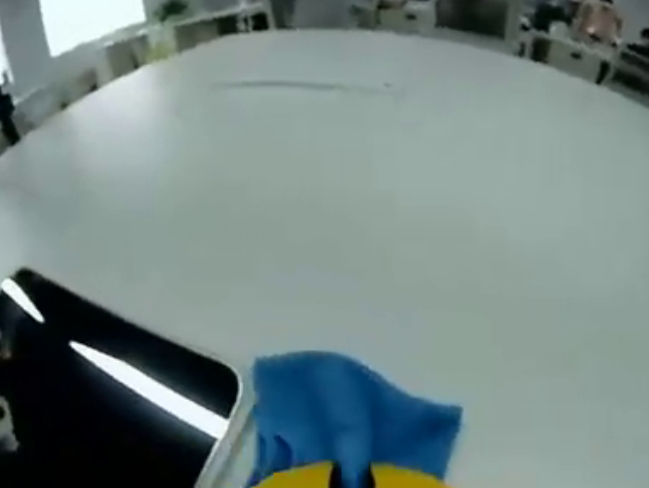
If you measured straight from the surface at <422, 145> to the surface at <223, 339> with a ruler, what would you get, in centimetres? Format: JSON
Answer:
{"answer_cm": 23.8}
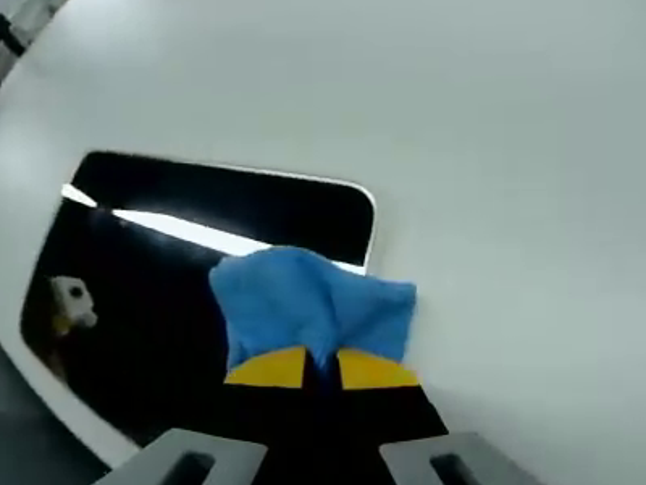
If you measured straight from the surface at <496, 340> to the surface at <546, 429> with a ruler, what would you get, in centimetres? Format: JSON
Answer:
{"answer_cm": 5.0}
